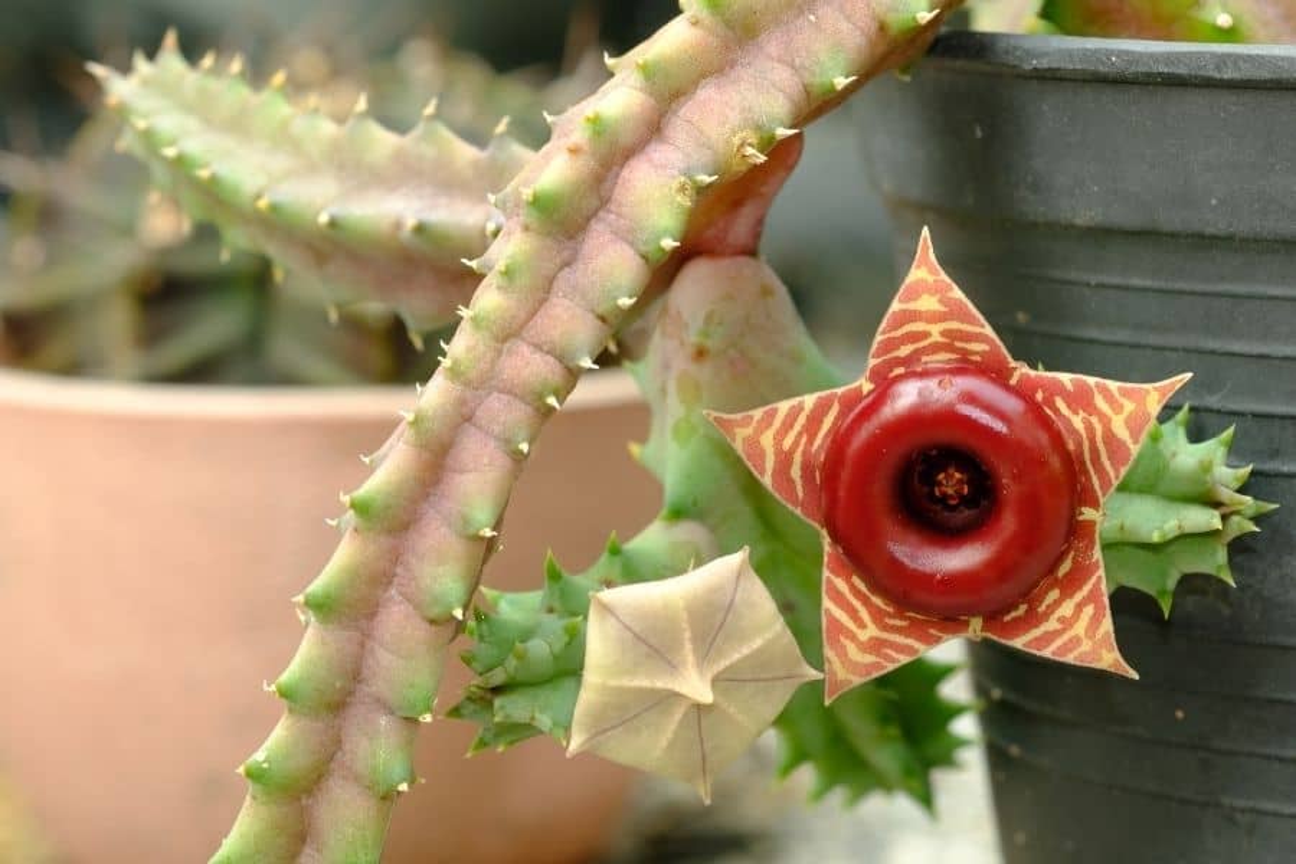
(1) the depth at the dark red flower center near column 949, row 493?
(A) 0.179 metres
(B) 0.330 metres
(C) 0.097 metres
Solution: B
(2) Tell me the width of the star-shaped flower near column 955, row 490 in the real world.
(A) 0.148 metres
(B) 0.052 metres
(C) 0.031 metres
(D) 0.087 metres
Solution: B
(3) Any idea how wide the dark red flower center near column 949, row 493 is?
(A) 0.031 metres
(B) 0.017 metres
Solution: A
